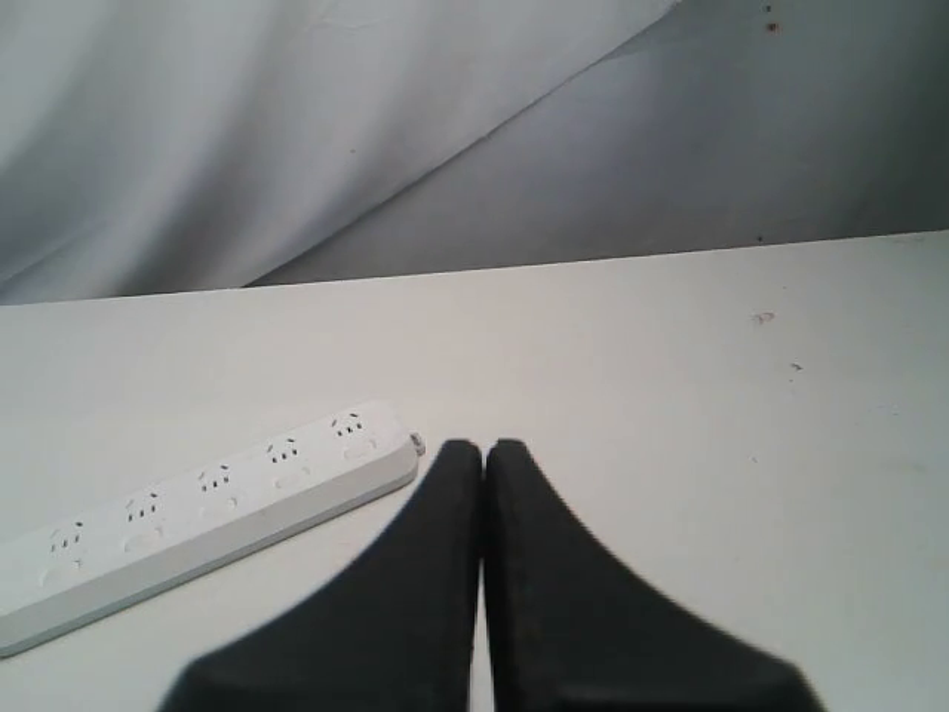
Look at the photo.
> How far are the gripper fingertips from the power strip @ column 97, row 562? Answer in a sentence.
The distance from the fingertips to the power strip @ column 97, row 562 is 36.5 centimeters.
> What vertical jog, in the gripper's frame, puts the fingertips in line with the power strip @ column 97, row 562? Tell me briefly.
The gripper should go 19.0 centimeters down.
